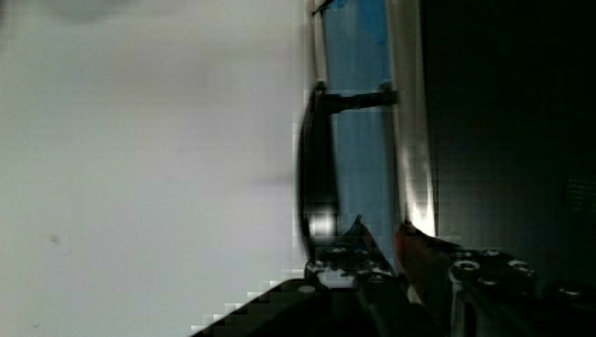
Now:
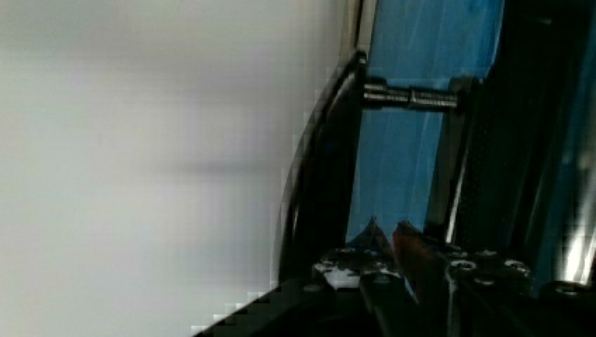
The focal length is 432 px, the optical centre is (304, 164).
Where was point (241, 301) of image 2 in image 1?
[250, 283]
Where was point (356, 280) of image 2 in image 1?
on the gripper
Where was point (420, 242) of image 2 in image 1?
on the gripper
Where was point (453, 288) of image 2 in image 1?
on the gripper
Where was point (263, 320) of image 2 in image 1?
on the gripper
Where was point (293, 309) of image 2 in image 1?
on the gripper
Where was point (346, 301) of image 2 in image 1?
on the gripper
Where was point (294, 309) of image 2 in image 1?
on the gripper
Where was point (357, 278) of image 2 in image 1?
on the gripper
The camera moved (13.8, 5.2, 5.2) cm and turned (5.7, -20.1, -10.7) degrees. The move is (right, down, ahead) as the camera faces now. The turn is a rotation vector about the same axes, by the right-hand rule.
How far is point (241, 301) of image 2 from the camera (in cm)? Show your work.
Same point in image 1: (250, 283)
Lens distortion: small
Corrected for the turn = (250, 283) rotated by (-5.7, 20.1, 10.7) degrees = (377, 334)
Disparity in x = 377 - 241 = 136 px
Pixels from centre = 377 - 304 = 73 px
Depth = (focal length * move right - pixels from centre * move ahead) / disparity = (432 * 13.8 - 73 * 5.2) / 136 = (5961.6 - 379.6) / 136 = 5582 / 136 = 41.0 cm
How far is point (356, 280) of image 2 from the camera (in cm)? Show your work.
Same point in image 1: it moves with the camera, so can't triangulate
Depth: about 11.4 cm
